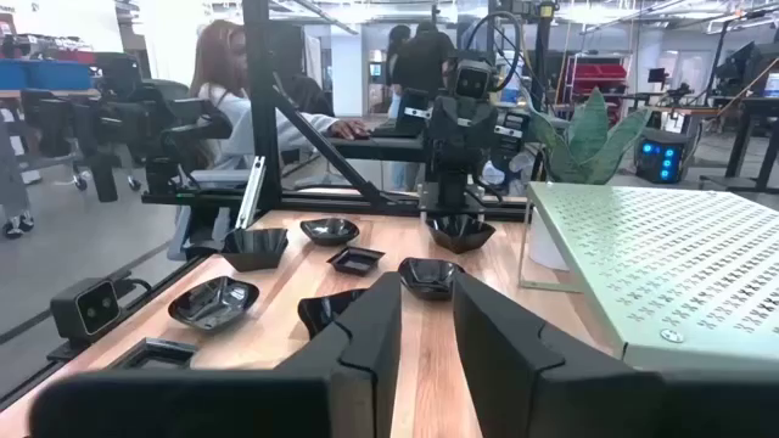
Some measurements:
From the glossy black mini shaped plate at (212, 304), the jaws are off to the right as seen in the photo.
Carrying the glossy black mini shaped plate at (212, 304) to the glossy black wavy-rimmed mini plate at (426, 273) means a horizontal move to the right in the frame.
